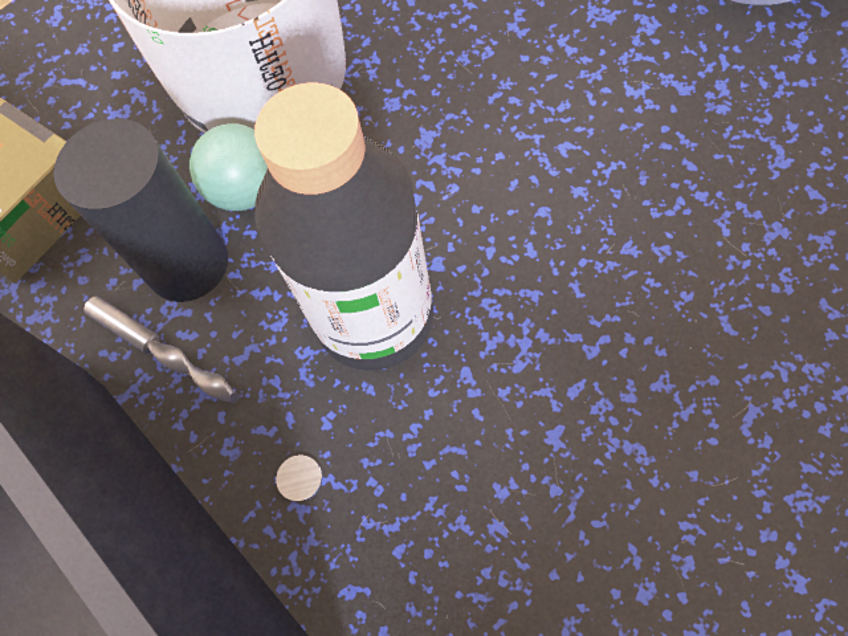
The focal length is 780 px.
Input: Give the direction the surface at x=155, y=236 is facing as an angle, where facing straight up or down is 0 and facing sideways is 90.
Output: 90 deg
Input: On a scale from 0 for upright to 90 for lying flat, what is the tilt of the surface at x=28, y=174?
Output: 90 deg
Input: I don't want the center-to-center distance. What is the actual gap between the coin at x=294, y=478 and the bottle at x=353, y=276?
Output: 4.3 cm
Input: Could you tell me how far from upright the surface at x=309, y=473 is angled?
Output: 90 deg
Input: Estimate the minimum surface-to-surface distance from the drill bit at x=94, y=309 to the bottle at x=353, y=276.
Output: 4.2 cm
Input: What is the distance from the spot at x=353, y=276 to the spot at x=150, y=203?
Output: 9.3 cm
